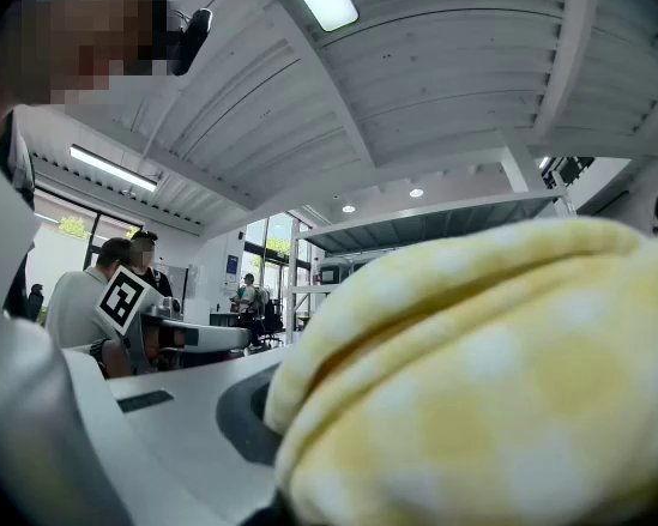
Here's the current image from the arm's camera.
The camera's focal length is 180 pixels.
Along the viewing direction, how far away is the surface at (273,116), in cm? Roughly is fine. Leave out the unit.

132

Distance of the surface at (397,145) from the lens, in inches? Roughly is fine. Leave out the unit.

62

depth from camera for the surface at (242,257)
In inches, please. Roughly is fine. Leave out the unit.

185

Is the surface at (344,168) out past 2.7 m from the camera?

no

